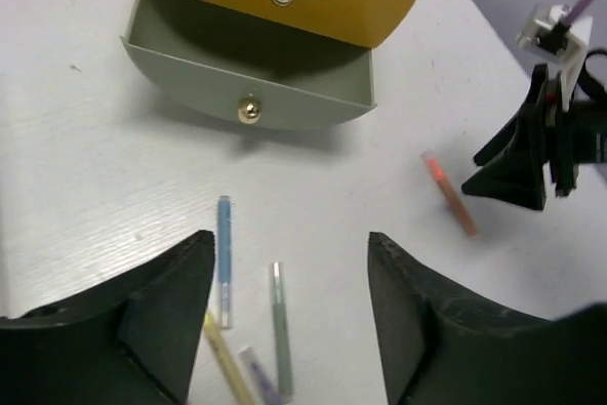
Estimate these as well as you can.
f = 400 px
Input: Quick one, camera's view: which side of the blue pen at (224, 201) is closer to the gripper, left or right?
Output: right
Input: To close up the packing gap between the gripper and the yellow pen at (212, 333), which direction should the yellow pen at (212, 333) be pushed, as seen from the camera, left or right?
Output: right
